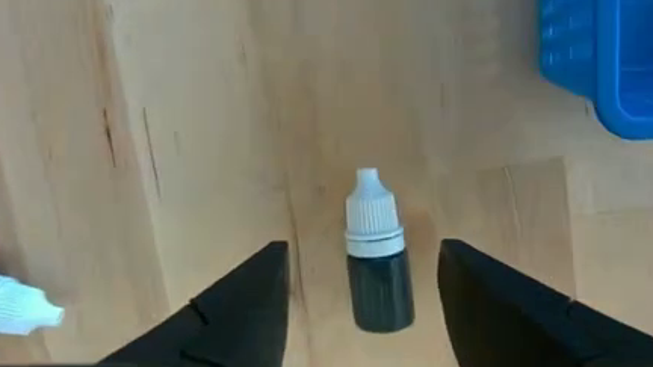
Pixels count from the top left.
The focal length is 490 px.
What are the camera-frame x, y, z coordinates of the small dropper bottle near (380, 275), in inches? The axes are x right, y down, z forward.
0.6, 1.1, 5.6
